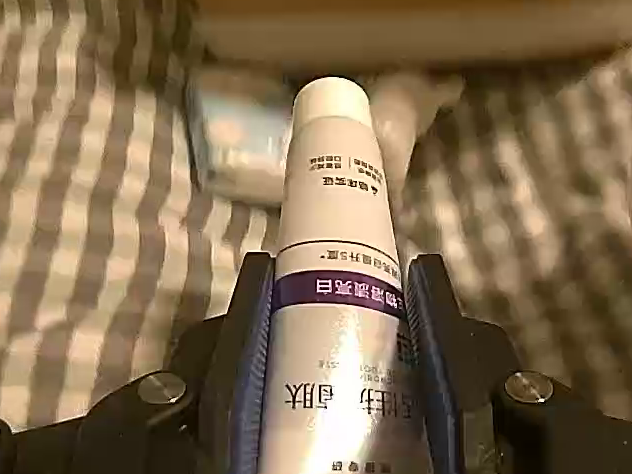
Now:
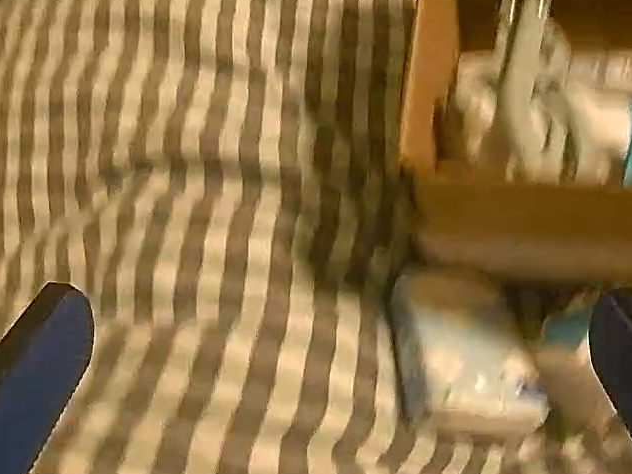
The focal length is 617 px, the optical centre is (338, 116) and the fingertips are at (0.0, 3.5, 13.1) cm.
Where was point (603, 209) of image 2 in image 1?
out of view
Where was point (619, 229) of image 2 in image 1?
out of view
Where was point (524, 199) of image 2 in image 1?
out of view
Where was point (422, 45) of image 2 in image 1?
out of view
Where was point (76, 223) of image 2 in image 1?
out of view
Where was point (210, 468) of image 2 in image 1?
[26, 231]
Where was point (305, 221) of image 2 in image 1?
[107, 36]
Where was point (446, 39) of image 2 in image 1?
out of view
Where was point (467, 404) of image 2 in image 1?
[249, 162]
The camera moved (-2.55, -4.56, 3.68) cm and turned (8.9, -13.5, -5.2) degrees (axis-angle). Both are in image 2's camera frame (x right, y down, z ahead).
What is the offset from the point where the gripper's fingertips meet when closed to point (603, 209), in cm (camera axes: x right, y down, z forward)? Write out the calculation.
In image 1: out of view, so can't triangulate
Depth ≈ 19.4 cm
Right of the camera ≈ 9.0 cm
Down from the camera ≈ 3.1 cm
From the fingertips = (right, down, depth) − fingertips = (9.0, 3.1, 19.4) − (0.0, 3.5, 13.1) = (9.0, -0.4, 6.3) cm
Is that point where the fingertips would close? no
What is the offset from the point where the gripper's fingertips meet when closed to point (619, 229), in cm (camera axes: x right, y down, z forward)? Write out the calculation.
In image 1: out of view, so can't triangulate
Depth ≈ 20.1 cm
Right of the camera ≈ 10.0 cm
Down from the camera ≈ 4.0 cm
From the fingertips = (right, down, depth) − fingertips = (10.0, 4.0, 20.1) − (0.0, 3.5, 13.1) = (10.0, 0.5, 7.0) cm
Is that point where the fingertips would close? no
